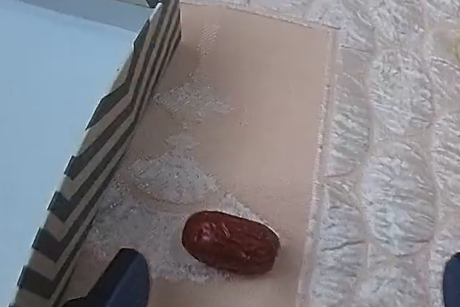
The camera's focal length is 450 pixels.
To put the empty striped box at [112, 101] dead centre, is aiming the camera a bit more to the left the correct fix?
1. no
2. yes
2
Swinging the camera right or left would put the empty striped box at [112, 101] farther from the centre of view. Which is it?
1. right
2. left
1
